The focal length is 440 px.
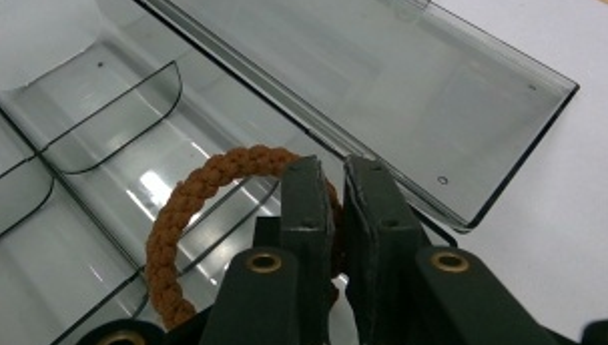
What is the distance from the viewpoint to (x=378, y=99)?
19.1 cm

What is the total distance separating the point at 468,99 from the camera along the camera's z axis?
0.19 meters

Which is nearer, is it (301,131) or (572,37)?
(301,131)

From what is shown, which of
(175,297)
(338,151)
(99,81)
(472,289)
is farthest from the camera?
(99,81)

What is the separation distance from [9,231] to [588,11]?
0.28 meters

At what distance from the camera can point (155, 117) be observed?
7.04 inches

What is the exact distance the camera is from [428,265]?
0.07 m

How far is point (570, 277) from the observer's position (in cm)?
15.3

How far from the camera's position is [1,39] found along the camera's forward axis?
0.17m

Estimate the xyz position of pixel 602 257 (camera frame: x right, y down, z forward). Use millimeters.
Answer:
(107, 30, 157)

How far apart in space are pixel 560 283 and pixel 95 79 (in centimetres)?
20.1

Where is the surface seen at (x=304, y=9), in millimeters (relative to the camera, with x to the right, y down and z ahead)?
(0, -83, 219)

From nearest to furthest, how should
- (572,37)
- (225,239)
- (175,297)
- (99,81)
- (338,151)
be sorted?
(175,297), (338,151), (225,239), (99,81), (572,37)

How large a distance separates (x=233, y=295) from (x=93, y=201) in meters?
0.12

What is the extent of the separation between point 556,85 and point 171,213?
0.602ft

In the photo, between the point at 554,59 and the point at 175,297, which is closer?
the point at 175,297

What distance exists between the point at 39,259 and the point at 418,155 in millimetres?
145

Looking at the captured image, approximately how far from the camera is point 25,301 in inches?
5.56

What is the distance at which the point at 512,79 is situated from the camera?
0.649 feet

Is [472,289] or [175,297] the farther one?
[175,297]

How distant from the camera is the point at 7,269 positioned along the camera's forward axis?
0.15 m

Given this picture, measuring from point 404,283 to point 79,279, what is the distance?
0.12 meters

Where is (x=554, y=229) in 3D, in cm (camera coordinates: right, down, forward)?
(9.2, 2.1, 16.2)
